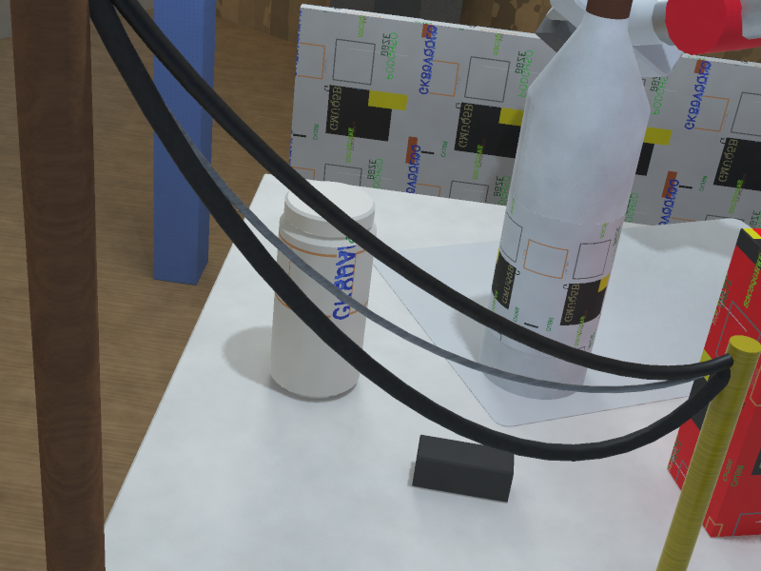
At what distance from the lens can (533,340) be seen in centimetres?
47.9

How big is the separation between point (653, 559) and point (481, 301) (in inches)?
12.84

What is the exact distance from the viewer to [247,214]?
0.402 m

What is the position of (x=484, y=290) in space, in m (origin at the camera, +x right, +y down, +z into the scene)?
(0.096, 0.005, 0.980)

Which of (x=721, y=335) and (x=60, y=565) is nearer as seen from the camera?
(x=60, y=565)

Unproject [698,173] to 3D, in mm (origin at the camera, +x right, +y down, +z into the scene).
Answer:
(420, -148, 1404)

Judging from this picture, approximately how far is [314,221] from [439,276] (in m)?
0.283

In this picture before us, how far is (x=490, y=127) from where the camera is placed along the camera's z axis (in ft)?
4.587

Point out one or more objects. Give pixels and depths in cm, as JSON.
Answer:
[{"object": "bottle", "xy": [568, 199], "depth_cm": 75.3}]

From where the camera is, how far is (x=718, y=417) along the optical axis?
54.5 cm

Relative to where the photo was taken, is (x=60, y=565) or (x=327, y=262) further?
(x=327, y=262)

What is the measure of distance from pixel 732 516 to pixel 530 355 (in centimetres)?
19.0

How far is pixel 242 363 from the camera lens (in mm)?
838

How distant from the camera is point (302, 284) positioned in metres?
0.755

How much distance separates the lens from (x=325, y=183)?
781 mm

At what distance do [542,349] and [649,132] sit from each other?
96.8 centimetres

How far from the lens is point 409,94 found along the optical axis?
4.546 ft

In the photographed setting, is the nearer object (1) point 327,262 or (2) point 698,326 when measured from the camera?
(1) point 327,262
